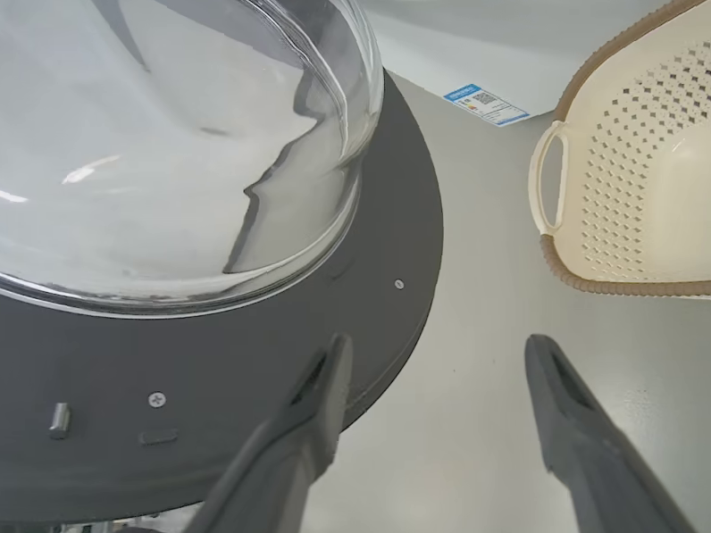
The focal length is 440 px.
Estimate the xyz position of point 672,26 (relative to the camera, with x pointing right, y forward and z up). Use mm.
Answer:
(264, 348, 204)

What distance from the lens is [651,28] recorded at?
353 mm

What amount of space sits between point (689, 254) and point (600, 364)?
167 millimetres

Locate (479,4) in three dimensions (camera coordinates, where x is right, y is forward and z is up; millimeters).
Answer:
(113, 411, 239)

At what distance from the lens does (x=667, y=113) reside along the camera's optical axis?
42.6 centimetres

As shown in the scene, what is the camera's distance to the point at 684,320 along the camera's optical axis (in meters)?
0.414

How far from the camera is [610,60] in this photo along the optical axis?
387mm

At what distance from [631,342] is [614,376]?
47mm

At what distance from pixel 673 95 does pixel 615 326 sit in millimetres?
257

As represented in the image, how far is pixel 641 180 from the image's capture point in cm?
48.3

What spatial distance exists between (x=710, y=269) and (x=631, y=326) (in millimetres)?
109

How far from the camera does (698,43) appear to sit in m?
0.353

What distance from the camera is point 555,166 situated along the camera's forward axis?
1.584ft

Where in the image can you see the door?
(121, 383)

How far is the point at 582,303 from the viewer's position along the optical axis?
0.546m
